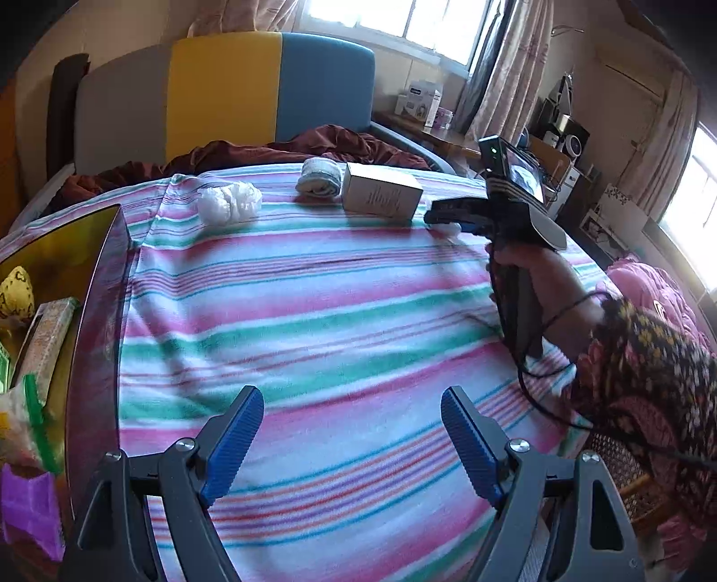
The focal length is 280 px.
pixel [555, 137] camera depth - 143.1 cm.
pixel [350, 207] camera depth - 32.9 cm.
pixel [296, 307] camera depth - 20.0 cm.
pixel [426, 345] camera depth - 20.1 cm.
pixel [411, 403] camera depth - 16.4 cm.
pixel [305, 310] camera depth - 19.9 cm.
